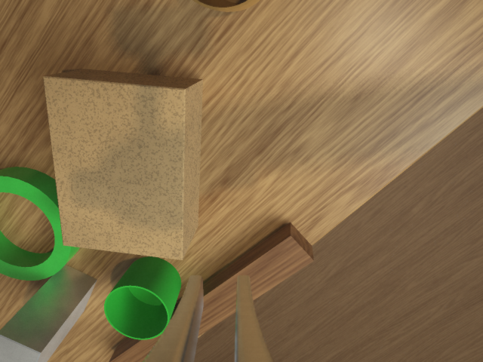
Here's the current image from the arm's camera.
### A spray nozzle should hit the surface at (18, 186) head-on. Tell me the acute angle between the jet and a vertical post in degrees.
0

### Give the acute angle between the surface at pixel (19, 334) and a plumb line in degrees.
0

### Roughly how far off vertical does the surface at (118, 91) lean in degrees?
90

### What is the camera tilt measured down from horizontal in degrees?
68

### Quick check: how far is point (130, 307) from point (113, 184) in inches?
6

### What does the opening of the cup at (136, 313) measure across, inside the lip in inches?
2

